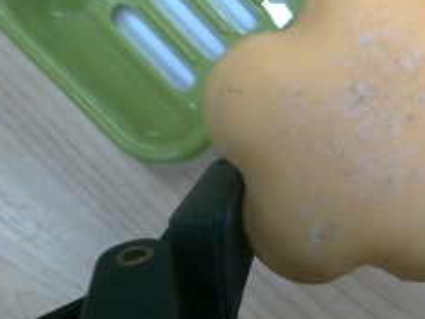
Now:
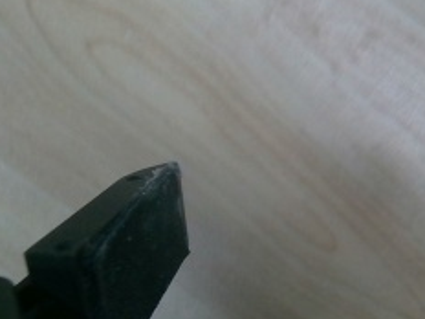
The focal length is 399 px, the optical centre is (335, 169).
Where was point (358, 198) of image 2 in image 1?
out of view
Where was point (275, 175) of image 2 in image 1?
out of view
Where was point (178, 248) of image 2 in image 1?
on the gripper
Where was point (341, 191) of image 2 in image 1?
out of view
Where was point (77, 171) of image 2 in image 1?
out of view
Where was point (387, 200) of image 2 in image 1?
out of view
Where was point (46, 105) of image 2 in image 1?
out of view
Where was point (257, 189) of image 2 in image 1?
out of view
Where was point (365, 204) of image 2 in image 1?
out of view
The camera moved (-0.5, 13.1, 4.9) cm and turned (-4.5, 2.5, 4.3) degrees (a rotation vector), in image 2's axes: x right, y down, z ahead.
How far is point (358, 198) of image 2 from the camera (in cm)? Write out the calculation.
Match in image 1: out of view, so can't triangulate
Estimated depth ~ 13.9 cm
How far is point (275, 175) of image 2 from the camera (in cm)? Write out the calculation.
Match in image 1: out of view, so can't triangulate
Estimated depth ~ 13.5 cm
